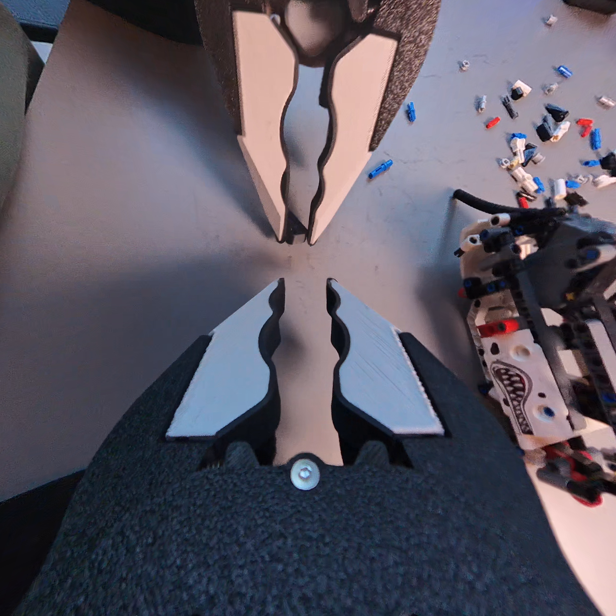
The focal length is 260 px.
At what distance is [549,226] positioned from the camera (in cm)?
13.9

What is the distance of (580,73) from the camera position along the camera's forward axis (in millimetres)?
283

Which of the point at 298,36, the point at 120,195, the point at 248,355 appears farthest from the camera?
the point at 120,195

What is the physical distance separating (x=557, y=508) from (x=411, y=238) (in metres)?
0.206

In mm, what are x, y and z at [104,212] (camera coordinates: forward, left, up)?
(171, 135, 63)

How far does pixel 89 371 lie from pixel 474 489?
7.34 inches

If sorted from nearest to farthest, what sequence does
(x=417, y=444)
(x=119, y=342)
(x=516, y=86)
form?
(x=417, y=444) < (x=119, y=342) < (x=516, y=86)

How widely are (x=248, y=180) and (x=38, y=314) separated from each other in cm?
15.6

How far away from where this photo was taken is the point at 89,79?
19.1 cm

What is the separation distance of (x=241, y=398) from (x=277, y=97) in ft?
0.423

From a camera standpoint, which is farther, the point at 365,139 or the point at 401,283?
the point at 401,283

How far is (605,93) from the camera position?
28.1 centimetres

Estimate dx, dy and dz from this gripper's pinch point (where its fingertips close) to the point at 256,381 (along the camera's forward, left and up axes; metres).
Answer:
(-0.077, 0.015, -0.036)

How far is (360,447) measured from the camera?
0.247 ft

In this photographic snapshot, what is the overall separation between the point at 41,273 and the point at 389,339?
20.4 cm

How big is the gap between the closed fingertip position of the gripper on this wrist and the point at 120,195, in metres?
0.143

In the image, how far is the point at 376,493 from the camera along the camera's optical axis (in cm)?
4.9

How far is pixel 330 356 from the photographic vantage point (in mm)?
172

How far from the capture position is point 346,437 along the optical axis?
0.252 ft

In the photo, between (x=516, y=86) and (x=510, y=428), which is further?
(x=516, y=86)

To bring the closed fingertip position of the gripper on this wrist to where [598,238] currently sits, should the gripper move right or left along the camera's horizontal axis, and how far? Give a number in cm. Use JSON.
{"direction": "right", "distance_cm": 13.0}

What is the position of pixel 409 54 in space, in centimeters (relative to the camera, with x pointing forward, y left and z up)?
(11.0, -4.3, 10.8)

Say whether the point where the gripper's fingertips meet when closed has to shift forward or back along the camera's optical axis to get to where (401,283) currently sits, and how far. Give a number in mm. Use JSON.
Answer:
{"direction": "forward", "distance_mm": 39}

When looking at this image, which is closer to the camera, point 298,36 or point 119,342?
point 298,36

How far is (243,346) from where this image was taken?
8.9 centimetres

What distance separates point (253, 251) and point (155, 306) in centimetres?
7.2

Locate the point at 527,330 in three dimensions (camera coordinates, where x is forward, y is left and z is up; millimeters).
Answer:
(144, -122, -12)
